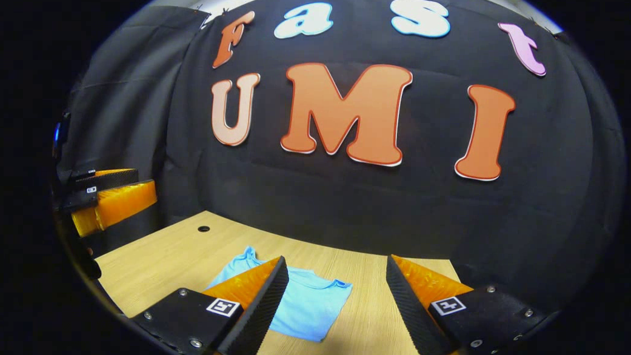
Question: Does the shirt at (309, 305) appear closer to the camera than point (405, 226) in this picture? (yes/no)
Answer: Yes.

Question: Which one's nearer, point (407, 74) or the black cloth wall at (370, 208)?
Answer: point (407, 74)

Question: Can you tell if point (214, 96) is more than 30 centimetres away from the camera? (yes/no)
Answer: Yes.

